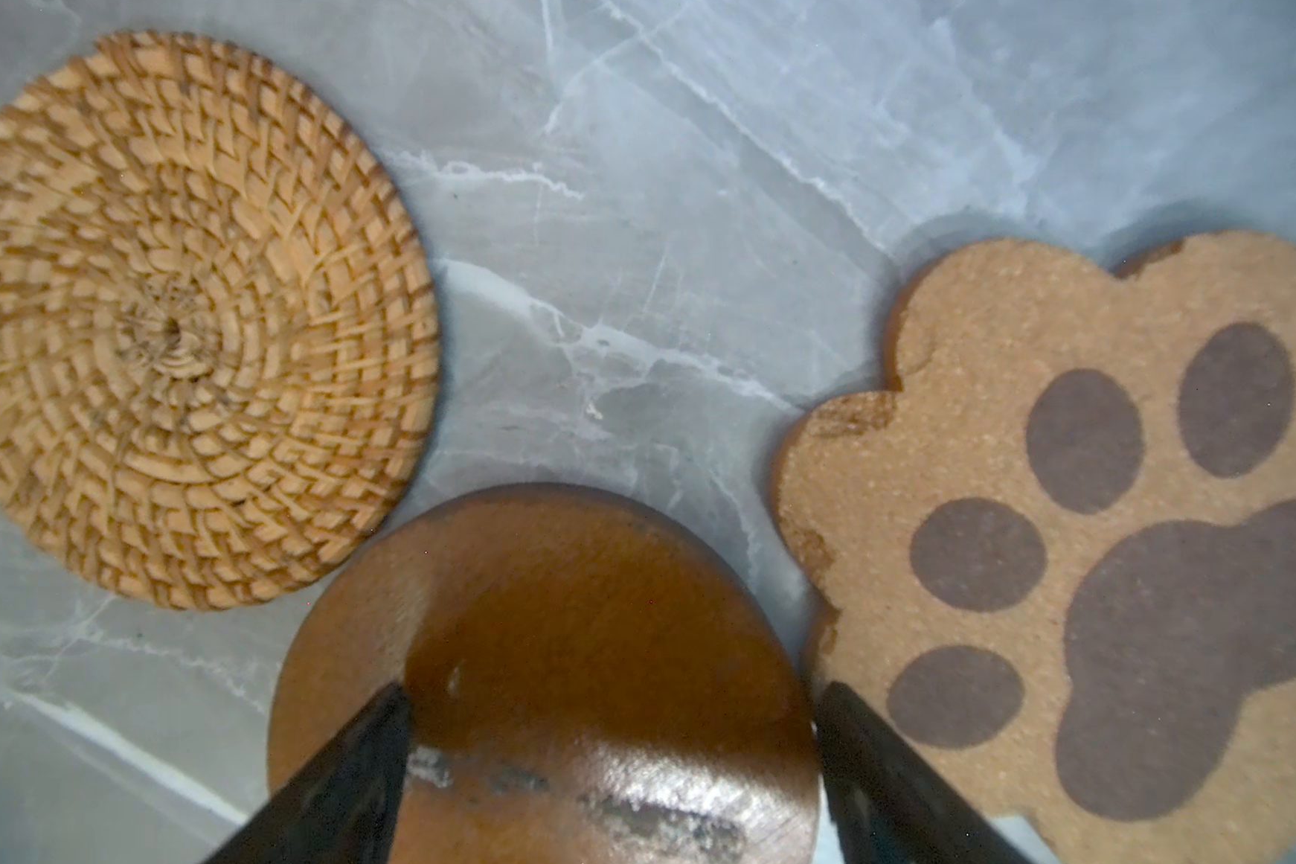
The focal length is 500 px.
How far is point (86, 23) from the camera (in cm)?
10.3
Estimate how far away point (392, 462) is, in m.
0.102
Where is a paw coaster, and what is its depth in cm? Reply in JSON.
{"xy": [1077, 532], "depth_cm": 9.2}
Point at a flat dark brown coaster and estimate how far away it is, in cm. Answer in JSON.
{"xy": [575, 580], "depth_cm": 9.0}
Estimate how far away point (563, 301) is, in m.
0.101
